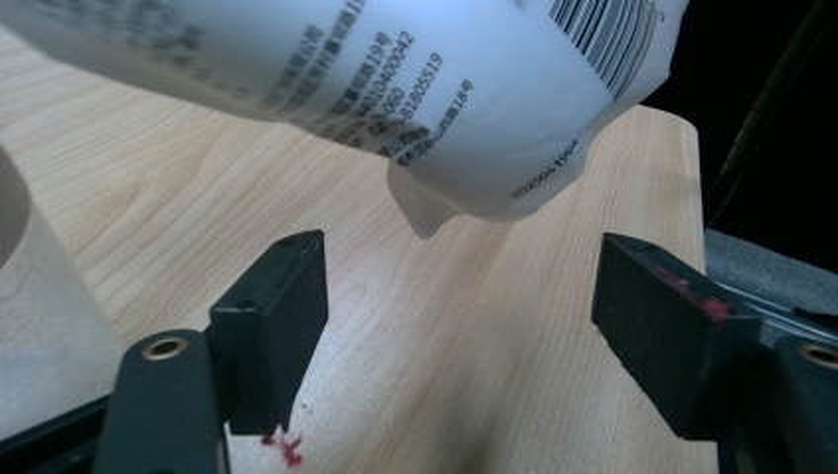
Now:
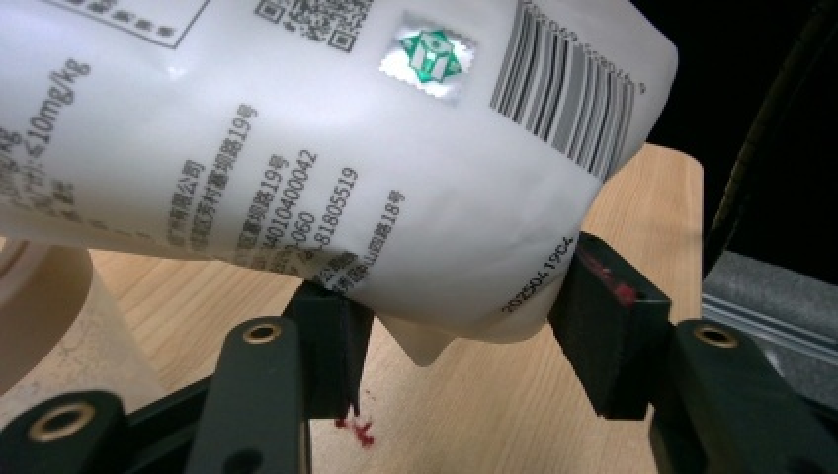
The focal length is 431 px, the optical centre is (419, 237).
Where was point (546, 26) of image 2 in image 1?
out of view
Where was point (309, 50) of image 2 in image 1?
out of view
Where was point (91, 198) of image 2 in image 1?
moved
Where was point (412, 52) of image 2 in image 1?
out of view
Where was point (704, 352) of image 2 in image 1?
on the gripper
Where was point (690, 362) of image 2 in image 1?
on the gripper
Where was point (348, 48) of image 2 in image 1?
out of view
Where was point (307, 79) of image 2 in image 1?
out of view
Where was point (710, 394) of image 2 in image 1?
on the gripper
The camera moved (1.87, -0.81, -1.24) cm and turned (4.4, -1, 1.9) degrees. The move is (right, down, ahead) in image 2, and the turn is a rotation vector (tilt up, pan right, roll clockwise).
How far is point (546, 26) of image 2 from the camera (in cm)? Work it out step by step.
In image 1: out of view, so can't triangulate
Estimated depth ≈ 7.5 cm
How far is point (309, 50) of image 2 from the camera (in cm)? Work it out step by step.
In image 1: out of view, so can't triangulate
Estimated depth ≈ 6.6 cm
